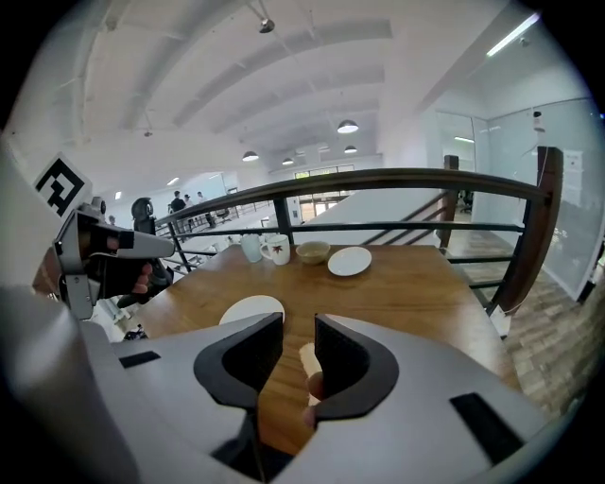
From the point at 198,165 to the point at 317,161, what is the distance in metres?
3.980

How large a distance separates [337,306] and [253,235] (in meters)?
0.402

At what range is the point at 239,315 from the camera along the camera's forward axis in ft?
0.998

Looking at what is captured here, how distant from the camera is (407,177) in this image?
0.438 m

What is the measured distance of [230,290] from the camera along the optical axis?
40.6 cm

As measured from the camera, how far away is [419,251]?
421mm

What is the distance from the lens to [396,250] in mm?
457

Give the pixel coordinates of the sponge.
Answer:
[309, 359]

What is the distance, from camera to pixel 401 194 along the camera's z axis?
5.324ft

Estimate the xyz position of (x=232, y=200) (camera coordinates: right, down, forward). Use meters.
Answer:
(-0.389, -0.238, 0.739)

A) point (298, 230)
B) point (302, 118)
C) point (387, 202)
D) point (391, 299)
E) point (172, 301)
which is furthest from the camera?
point (302, 118)

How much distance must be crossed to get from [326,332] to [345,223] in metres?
0.594

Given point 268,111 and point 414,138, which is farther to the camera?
point 268,111

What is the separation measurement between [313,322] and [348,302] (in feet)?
0.300

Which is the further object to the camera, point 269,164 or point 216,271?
point 269,164

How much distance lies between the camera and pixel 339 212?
1905mm

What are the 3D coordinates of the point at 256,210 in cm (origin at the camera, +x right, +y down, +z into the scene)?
(-170.4, -125.2, 521.4)

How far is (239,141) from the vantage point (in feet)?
12.483

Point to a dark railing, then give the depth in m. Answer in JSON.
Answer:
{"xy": [378, 180], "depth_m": 0.481}
